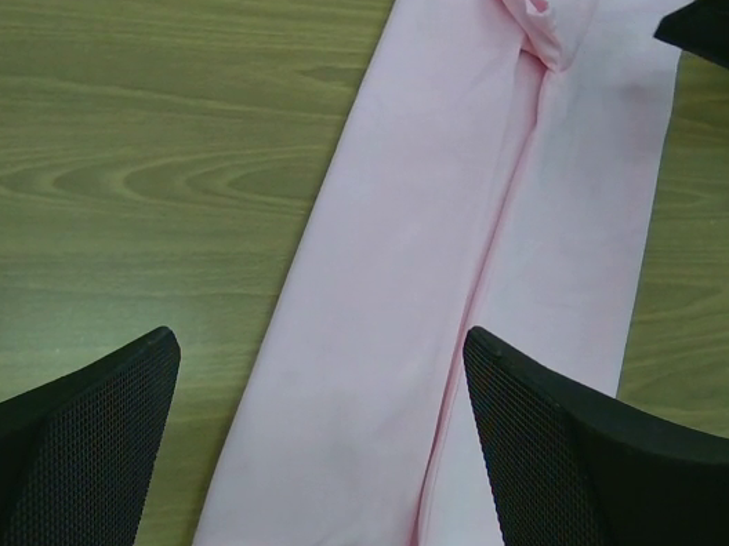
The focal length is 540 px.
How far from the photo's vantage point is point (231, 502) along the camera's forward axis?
0.905 ft

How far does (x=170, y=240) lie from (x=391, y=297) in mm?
131

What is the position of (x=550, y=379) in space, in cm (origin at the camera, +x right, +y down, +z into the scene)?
(3.5, 2.0, 10.4)

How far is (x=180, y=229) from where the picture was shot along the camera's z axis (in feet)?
0.970

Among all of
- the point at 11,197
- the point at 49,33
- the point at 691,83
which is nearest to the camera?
the point at 11,197

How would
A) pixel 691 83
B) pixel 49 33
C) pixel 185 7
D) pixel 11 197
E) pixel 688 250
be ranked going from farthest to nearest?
pixel 691 83
pixel 688 250
pixel 185 7
pixel 49 33
pixel 11 197

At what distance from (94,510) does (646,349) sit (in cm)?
37.1

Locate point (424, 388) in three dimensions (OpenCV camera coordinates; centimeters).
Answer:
(3.5, 6.8, 32.2)

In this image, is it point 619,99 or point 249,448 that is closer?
point 249,448

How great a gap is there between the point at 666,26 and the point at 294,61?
0.742 feet

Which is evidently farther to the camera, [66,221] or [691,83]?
[691,83]

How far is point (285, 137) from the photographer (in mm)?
326

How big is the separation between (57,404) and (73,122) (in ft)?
0.824

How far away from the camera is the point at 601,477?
74mm

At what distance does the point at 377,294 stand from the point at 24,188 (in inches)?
7.92

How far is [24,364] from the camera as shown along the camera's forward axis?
0.848 ft

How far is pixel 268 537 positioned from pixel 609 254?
11.23 inches

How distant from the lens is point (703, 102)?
447 mm

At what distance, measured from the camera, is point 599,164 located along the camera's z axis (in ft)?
1.302

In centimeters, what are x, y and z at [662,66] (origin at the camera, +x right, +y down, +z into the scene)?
(23.8, -16.5, 43.9)

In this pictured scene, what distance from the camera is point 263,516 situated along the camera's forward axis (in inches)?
10.99

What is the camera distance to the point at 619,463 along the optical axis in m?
0.069

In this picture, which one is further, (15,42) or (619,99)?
(619,99)
